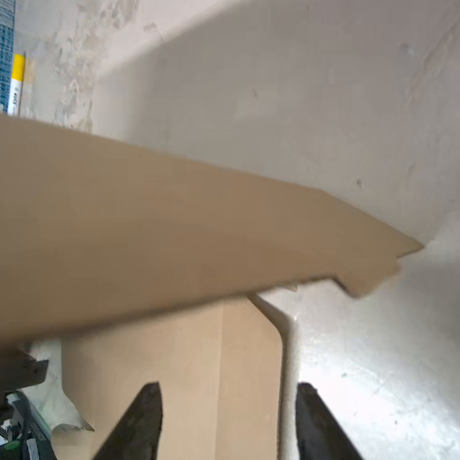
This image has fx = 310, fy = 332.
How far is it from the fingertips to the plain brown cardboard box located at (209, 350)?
0.110 m
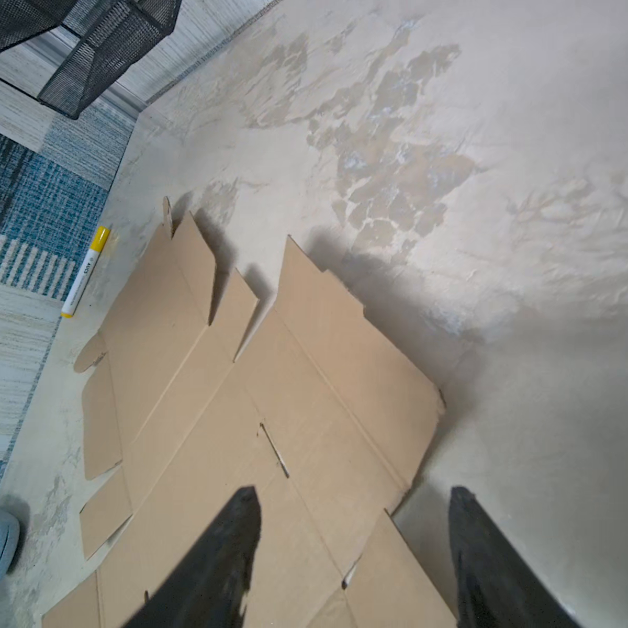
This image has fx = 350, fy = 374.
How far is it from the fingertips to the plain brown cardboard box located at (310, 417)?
0.117 m
